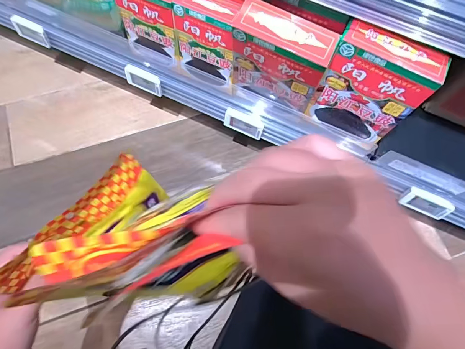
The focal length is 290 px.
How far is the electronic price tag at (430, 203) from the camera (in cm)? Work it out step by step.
Endpoints: (403, 193), (450, 213)
Actual size ≈ 8.1 cm
Apparent size = √((450 − 403)² + (213 − 193)²) = 51 px
Depth = focal length × actual size / apparent size = 290 × 8.1 / 51 = 46.1 cm
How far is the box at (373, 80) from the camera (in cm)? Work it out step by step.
Endpoints: (337, 44), (441, 85)
Actual size ≈ 15.2 cm
Apparent size = √((441 − 337)² + (85 − 44)²) = 112 px
Depth = focal length × actual size / apparent size = 290 × 15.2 / 112 = 39.4 cm
